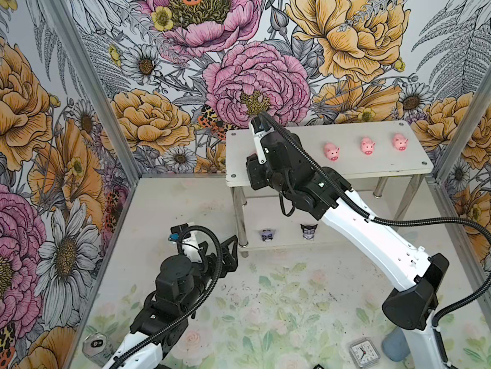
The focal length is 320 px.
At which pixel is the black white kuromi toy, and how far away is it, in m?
(307, 232), 0.938 m
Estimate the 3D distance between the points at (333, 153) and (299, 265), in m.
0.385
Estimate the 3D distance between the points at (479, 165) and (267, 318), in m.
0.843
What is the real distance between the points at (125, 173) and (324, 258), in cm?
79.1
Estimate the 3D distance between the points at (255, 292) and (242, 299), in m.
0.043
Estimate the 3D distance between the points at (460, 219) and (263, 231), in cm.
56.6
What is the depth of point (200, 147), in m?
1.166
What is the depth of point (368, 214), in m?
0.530
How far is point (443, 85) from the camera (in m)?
1.001
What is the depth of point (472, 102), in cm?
103.7
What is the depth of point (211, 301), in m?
0.913
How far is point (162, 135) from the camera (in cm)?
111.9
